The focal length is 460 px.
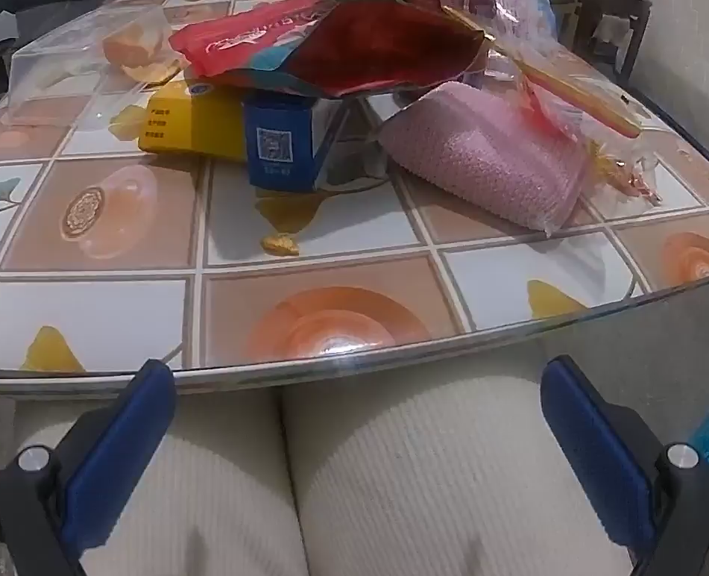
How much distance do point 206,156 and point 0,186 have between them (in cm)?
12.8

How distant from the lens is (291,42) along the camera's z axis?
0.164m

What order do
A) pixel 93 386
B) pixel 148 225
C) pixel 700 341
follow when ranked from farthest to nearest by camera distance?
pixel 700 341
pixel 148 225
pixel 93 386

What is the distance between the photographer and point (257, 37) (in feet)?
0.794

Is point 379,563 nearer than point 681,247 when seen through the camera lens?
Yes

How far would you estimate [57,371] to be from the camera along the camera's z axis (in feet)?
0.456

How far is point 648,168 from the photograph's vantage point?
0.253 meters

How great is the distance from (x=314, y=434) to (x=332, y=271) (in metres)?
0.078

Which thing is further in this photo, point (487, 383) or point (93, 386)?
point (487, 383)

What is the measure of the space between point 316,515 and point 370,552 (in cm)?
3.6

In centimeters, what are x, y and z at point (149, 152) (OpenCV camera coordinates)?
(-11.7, -7.4, 23.4)

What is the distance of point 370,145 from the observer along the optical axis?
0.254 metres

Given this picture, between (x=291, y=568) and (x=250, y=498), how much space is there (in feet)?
0.152

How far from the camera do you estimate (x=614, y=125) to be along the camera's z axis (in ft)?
0.534

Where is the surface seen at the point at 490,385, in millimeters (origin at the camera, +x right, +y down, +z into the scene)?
(58, 43, 188)

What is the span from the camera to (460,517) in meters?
0.162

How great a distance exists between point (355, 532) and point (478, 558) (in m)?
0.056

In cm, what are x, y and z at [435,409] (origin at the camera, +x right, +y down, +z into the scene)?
(3.3, 5.0, 18.3)

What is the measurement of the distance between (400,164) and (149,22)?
284 mm

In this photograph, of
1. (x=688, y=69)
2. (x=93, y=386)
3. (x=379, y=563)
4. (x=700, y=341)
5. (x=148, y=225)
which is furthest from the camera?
(x=688, y=69)

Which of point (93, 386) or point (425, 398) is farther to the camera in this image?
point (425, 398)

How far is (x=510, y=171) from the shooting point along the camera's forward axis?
0.203 metres

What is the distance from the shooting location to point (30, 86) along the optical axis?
10.88 inches
